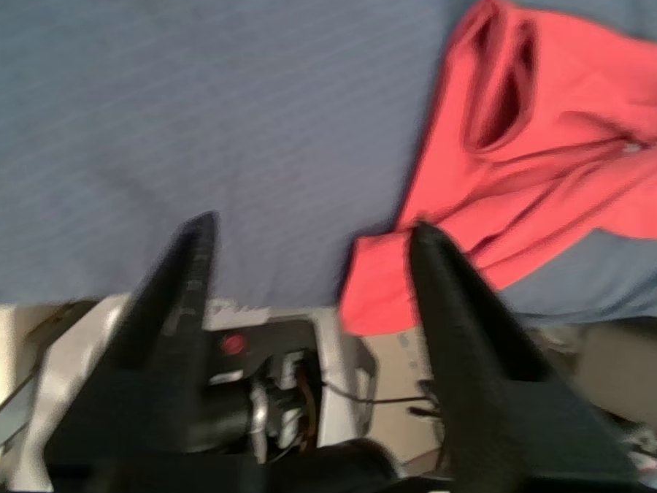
> Quick one: depth of the point at column 61, row 159?
0.180 meters.
> Determine whether the point at column 357, row 403 is located at a distance greater than 1 meter from the camera.
No.
> Compare the point at column 68, row 456 with the garment seen at column 574, row 123: which one is closer to the camera?
The point at column 68, row 456.
> Is the point at column 31, row 98 nearer to the point the photo was taken from than the point at column 582, row 346?
Yes.
> Judging by depth only, is the point at column 90, row 63 nearer to the viewer than the point at column 304, row 46?
Yes.
> how far apart the point at column 61, row 159 and the garment seen at column 574, row 123
0.306 meters.
> how far is the point at column 582, row 346 from the point at column 357, row 403 in real life
0.854 meters.
